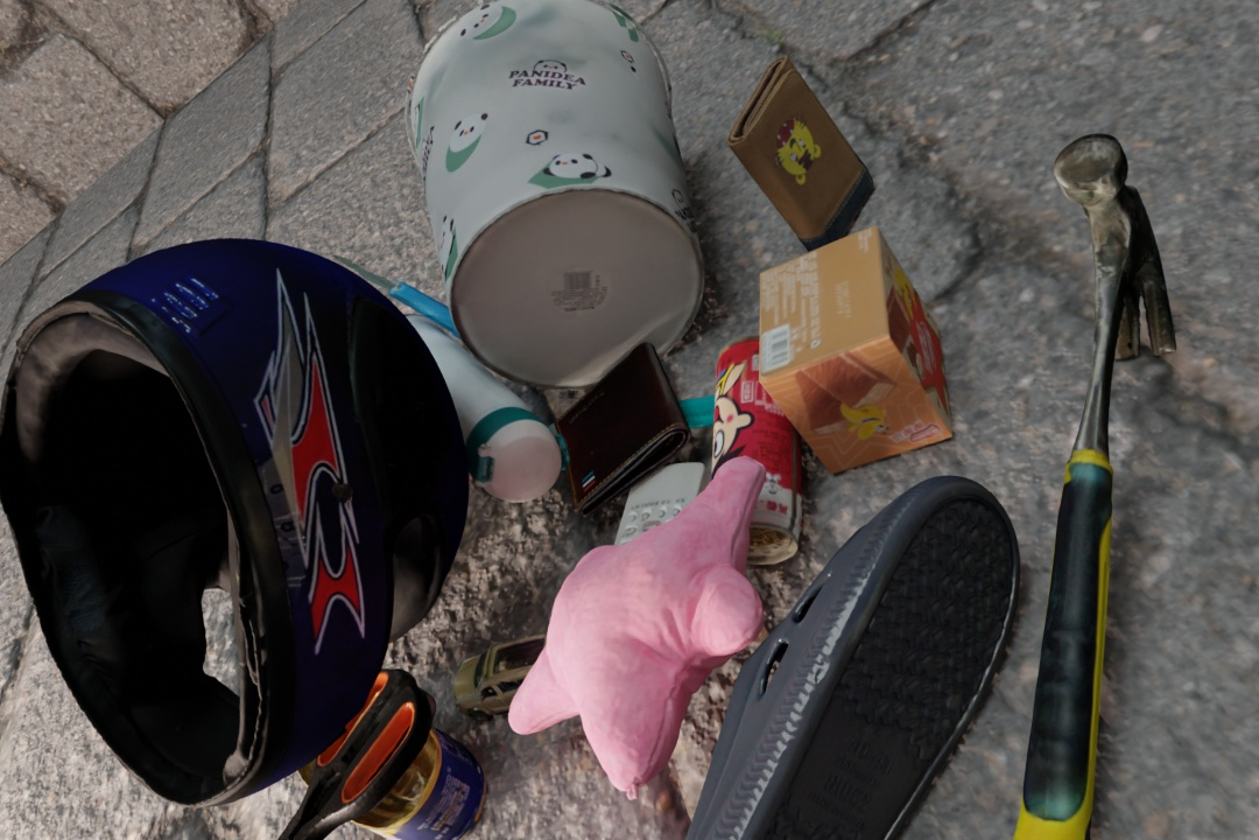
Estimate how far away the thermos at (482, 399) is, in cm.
79.9
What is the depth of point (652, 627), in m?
0.528
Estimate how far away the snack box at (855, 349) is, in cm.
62.2
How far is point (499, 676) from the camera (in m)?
0.655
